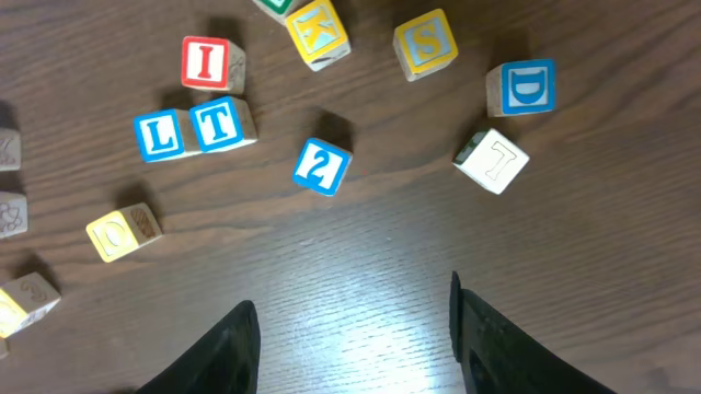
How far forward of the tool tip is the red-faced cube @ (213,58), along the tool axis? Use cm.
16.5
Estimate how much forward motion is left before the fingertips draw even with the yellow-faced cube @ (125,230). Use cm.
14.1
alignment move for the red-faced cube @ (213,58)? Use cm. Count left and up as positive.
[8.5, 5.7]
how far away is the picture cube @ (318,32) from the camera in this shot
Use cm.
21.5
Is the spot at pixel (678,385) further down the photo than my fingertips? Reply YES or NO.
YES
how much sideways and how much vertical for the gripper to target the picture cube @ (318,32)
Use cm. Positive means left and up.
[1.9, 7.2]
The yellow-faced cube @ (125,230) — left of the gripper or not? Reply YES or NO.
YES
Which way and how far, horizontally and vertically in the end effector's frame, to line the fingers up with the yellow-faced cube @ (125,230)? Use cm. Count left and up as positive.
[15.5, -5.3]
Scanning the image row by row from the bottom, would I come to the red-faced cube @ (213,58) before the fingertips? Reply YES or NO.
NO
